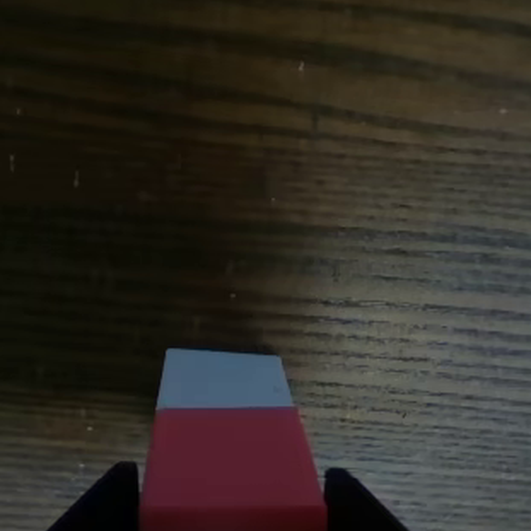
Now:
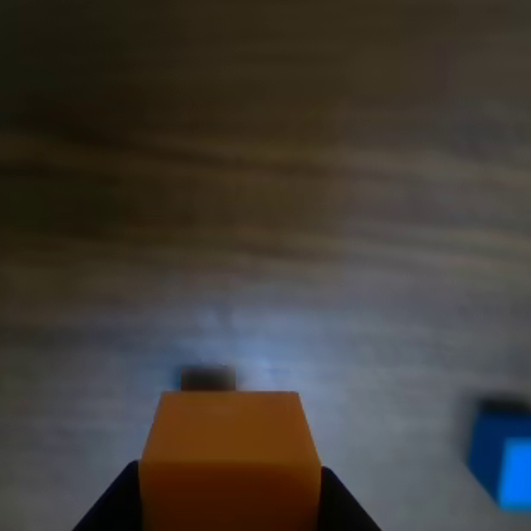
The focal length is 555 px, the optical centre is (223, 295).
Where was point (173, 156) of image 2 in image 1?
out of view
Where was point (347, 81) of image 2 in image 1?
out of view
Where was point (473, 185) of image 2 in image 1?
out of view
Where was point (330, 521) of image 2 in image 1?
on the gripper
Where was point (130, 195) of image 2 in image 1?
out of view
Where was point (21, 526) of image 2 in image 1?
out of view
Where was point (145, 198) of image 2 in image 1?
out of view
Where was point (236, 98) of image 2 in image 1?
out of view
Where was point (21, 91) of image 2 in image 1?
out of view
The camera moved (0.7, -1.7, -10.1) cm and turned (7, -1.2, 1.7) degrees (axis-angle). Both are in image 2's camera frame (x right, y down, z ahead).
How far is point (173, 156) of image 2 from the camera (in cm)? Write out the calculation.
Match in image 1: out of view, so can't triangulate
Depth by eye ≈ 20.7 cm
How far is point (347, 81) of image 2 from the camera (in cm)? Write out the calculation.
Match in image 1: out of view, so can't triangulate
Depth by eye ≈ 20.4 cm
